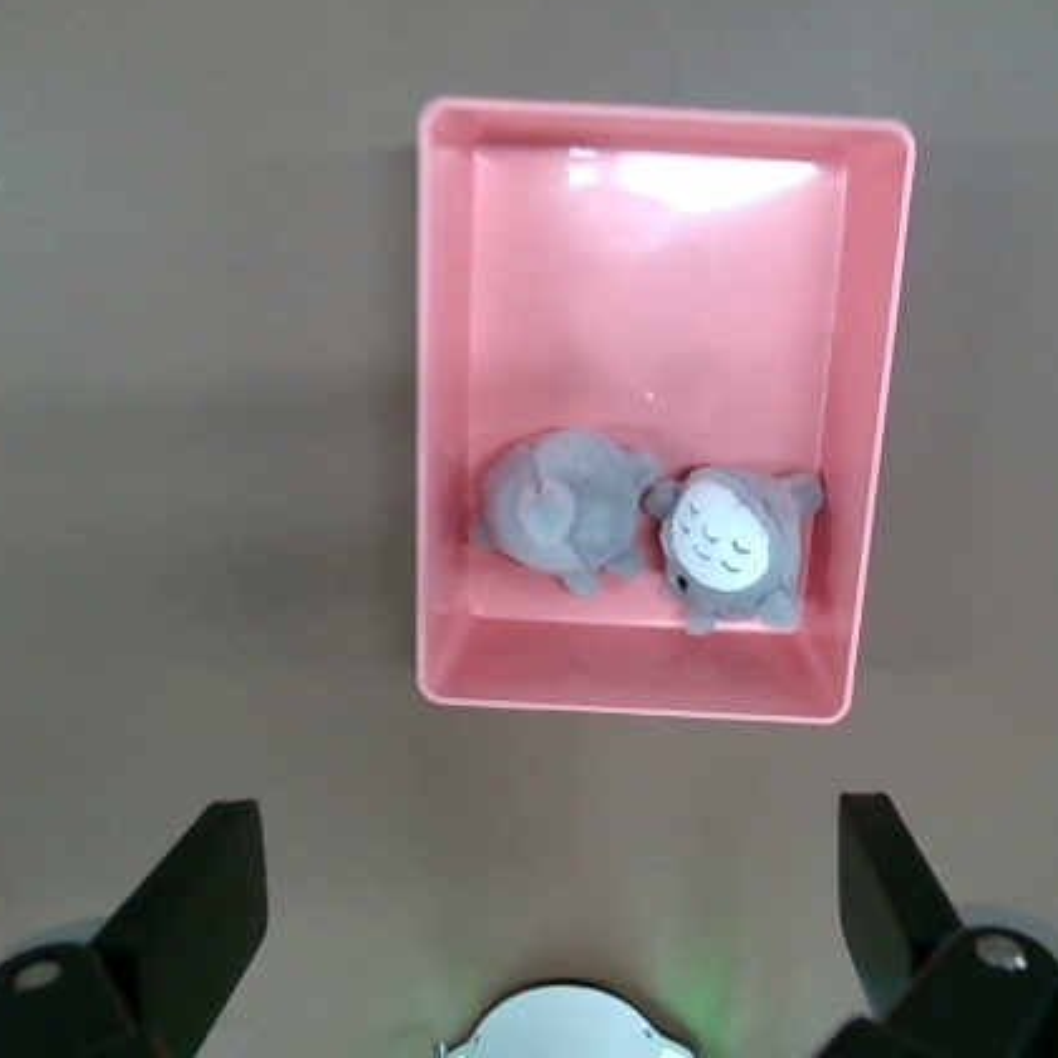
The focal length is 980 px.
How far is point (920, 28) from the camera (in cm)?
54.4
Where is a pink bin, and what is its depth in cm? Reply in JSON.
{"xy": [663, 278], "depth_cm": 58.2}
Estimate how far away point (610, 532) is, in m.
0.56
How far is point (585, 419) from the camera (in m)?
0.61
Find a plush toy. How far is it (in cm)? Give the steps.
Pixel: (729, 522)
Opposite edges: (734, 469), (734, 618)
Size in pixels = 618 - 469 = 149 px
Actual size: about 8.6 cm
Distance from the camera = focal length * actual size / size in pixels = 980 * 8.6 / 149 = 56.6 cm
